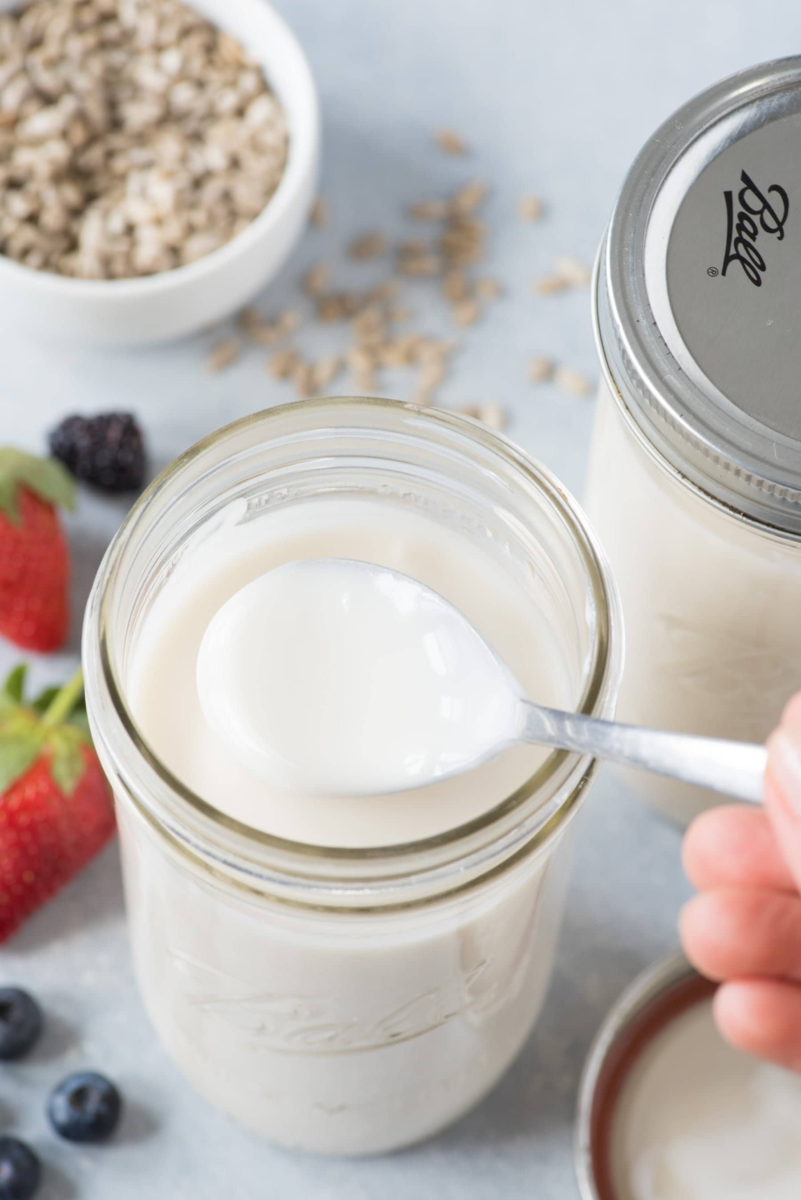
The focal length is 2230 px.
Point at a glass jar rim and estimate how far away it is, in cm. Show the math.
Pixel: (394, 852)
Edge pixels: (92, 694), (620, 650)
Apparent size = √((620 - 92)² + (694 - 650)²) = 530 px
True size ≈ 8.2 cm
Distance from the camera = focal length × true size / apparent size = 2230 × 8.2 / 530 = 34.5 cm
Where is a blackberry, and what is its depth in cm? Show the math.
Pixel: (102, 450)
Edge pixels: (52, 430), (144, 468)
Apparent size = √((144 - 52)² + (468 - 430)²) = 100 px
True size ≈ 2.2 cm
Distance from the camera = focal length × true size / apparent size = 2230 × 2.2 / 100 = 49.1 cm
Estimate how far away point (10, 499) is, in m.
0.468
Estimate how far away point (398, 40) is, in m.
0.560
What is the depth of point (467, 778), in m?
0.363
